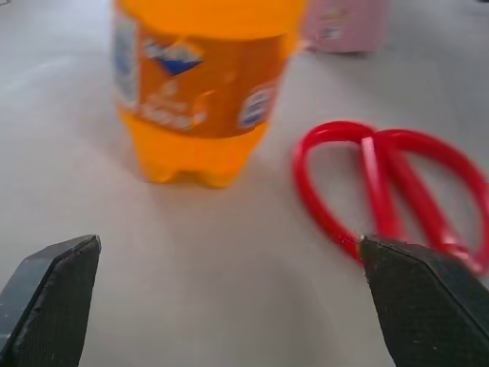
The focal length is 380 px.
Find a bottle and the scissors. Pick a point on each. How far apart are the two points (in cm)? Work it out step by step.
Bottle: at (199, 64), depth ≈ 10.9 cm
Scissors: at (385, 164), depth ≈ 16.7 cm
Difference across the image ≈ 8.6 cm
Depth difference = 16.7 - 10.9 = 5.8 cm
Total distance = √(difference across the image² + depth difference²) = √(8.6² + 5.8²) = 10.4 cm
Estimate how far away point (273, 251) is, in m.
0.137
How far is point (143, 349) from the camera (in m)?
0.105
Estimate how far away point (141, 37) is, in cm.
10.8
